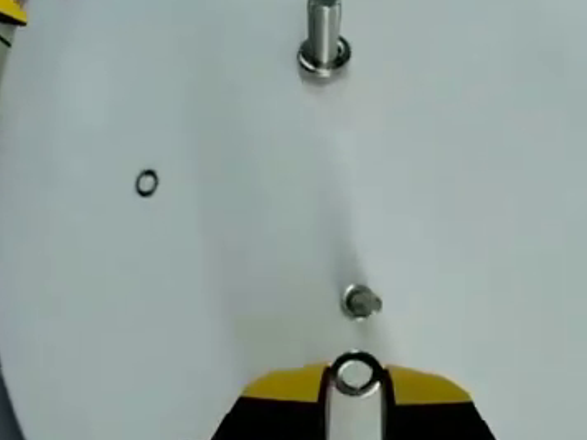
Find the distance between the large bolt at pixel (325, 33) and the camera. Give it in inches. Number only. 7.3
distance camera the loose washer at pixel (149, 180)
Give it in inches. Number only. 8.8
Which of the two, the small bolt at pixel (363, 300) or the surface at (388, 397), is further from the camera? small bolt at pixel (363, 300)
How far away does the surface at (342, 287) sit from the point where this was shot in inches? Number only. 7.8
Is the surface at (424, 185) less than 5 inches out from the lens? no
Find which of the surface at (531, 358) and the surface at (258, 50) lies farther from the camera. surface at (258, 50)
For the log: distance between the surface at (258, 50) and the loose washer at pixel (149, 180) in inches? Number only. 4.8
distance the small bolt at pixel (363, 300) and the large bolt at pixel (325, 33)
Give it in inches. Number only. 6.2
